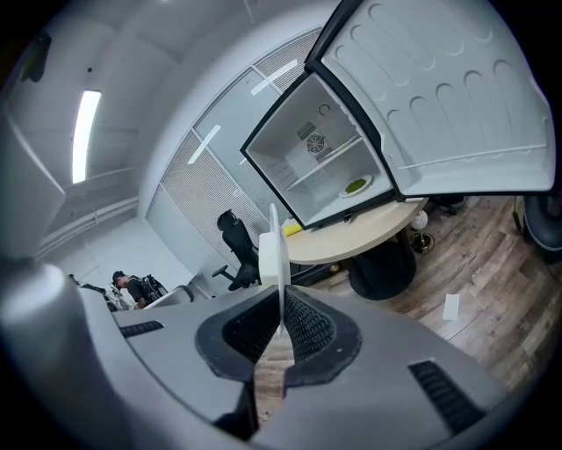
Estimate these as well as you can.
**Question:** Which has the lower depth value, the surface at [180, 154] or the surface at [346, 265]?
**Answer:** surface at [346, 265]

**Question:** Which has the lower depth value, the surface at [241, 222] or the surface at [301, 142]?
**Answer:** surface at [301, 142]

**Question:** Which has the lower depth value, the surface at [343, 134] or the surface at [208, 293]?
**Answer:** surface at [343, 134]

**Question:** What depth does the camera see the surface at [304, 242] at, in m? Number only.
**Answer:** 0.586

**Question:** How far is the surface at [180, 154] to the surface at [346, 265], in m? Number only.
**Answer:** 2.438

